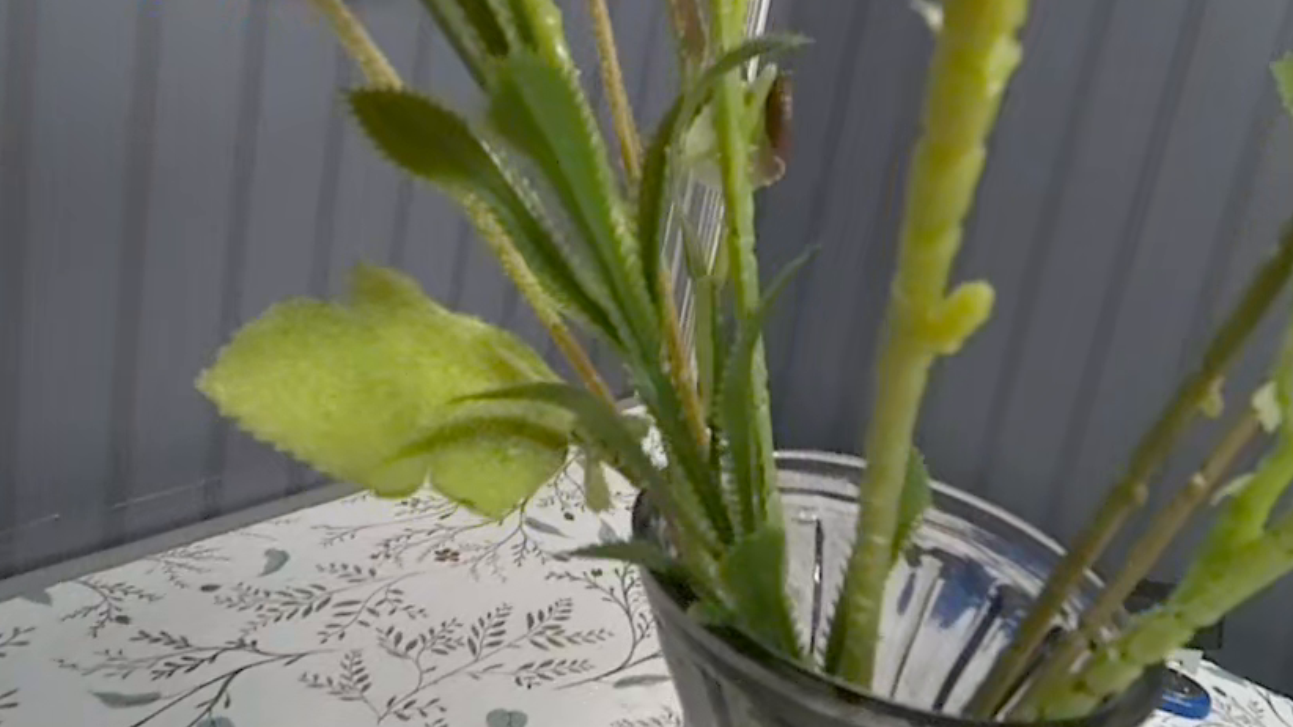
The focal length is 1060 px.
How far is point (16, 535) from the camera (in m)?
0.529
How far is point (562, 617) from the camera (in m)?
0.562
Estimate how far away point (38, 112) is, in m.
0.479
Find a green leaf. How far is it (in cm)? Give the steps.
Pixel: (342, 375)
Opposite edges: (260, 317), (550, 477)
Apparent size = sqrt((550 - 260)^2 + (477 - 317)^2) = 331 px
Physical size ≈ 4.7 cm
Depth = focal length * physical size / apparent size = 1060 * 4.7 / 331 = 15.1 cm
